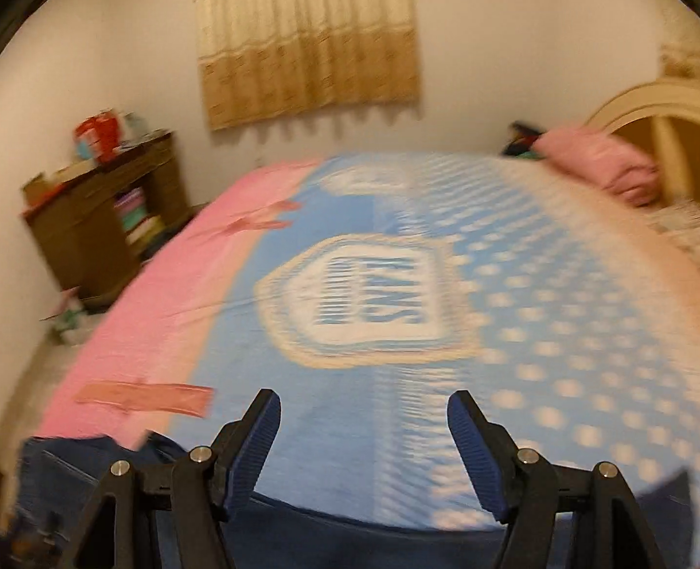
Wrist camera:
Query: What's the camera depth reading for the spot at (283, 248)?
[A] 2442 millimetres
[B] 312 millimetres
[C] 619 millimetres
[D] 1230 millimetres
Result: C
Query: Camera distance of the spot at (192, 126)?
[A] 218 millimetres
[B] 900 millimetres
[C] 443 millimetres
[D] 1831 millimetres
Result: D
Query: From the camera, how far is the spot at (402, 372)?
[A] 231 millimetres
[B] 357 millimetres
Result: B
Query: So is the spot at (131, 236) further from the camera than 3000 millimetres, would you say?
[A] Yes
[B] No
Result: B
